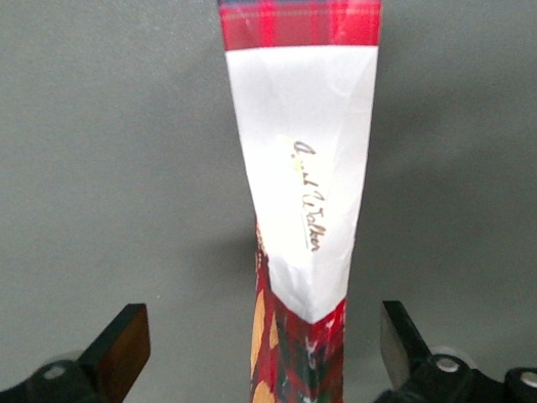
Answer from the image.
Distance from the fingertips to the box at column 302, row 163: 8.8cm.
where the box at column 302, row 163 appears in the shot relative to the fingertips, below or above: Above.
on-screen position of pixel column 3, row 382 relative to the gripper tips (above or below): Below.
